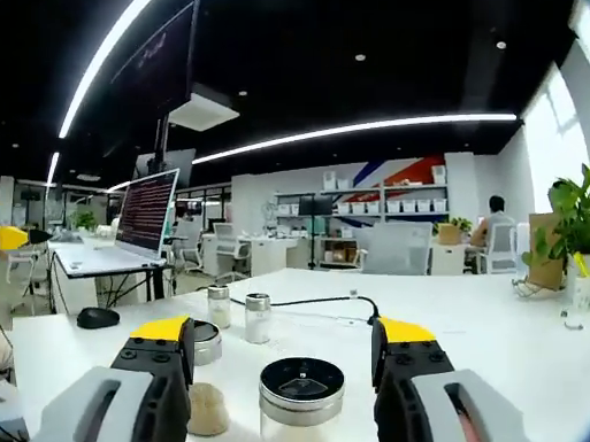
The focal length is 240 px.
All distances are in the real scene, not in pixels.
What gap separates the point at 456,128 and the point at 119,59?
5.275 m

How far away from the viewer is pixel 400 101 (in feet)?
9.857

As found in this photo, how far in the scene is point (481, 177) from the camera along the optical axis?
3.871m

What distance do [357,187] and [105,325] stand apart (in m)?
5.391

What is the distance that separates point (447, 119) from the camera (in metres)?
2.847

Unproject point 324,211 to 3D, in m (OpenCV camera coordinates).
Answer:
(0.499, -0.152, 4.036)

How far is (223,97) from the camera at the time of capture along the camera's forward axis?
9.055 feet

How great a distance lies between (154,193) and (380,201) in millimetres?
4832

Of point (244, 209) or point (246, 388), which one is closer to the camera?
point (246, 388)

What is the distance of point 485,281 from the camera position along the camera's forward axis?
2.291 ft

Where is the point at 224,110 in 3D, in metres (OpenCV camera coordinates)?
(-0.925, -1.468, 2.896)

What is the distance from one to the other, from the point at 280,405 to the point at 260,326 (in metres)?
0.310

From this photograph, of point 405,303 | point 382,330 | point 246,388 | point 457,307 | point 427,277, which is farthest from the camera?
point 427,277

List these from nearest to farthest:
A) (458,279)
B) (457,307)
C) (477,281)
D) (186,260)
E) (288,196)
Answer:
1. (457,307)
2. (477,281)
3. (458,279)
4. (186,260)
5. (288,196)

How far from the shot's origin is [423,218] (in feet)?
14.458

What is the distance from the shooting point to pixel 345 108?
3.342 m

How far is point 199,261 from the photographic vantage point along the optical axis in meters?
2.701

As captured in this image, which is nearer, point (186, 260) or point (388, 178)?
point (186, 260)

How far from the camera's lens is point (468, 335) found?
1.136ft

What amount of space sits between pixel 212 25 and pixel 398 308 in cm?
242.9

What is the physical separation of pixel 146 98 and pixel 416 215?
16.025ft

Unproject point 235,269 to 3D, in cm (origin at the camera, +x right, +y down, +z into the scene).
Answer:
(-99.9, 81.8, 394.2)

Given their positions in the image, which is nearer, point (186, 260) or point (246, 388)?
point (246, 388)
